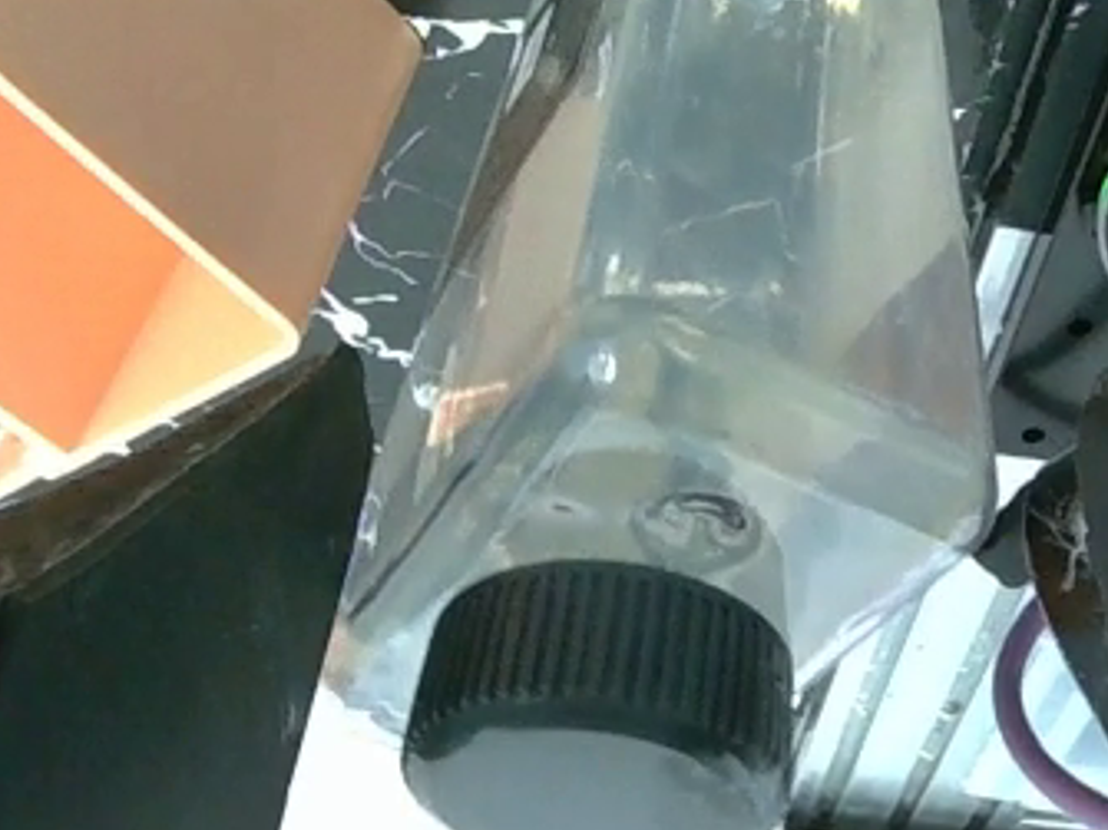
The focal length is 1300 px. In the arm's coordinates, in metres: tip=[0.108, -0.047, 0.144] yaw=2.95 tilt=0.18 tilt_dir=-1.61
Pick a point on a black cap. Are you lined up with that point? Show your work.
Black cap: pixel (600, 729)
Spot straight below the gripper: (717, 388)
Error right in the image ≈ -0.008 m
Error up in the image ≈ 0.009 m (as if seen from straight overhead; perspective puts the point's pixel below the landing spot)
Image right, in the arm's axes = (cos(yaw), sin(yaw)) = (cos(2.95), sin(2.95)) = (-0.982, 0.190)
Image up, in the arm's axes = (-sin(yaw), cos(yaw)) = (-0.190, -0.982)
Move = error right × image right + error up × image up = -0.008 × (-0.982, 0.190) + 0.009 × (-0.190, -0.982) = (0.006, -0.010) m
New position = tip + move = (0.108, -0.047) + (0.006, -0.010) = (0.114, -0.057) m
Distance to move = √(0.006² + (-0.010)²) = 0.012 m
Lined up (within 0.02 m)? 0.012 < 0.02, so yes
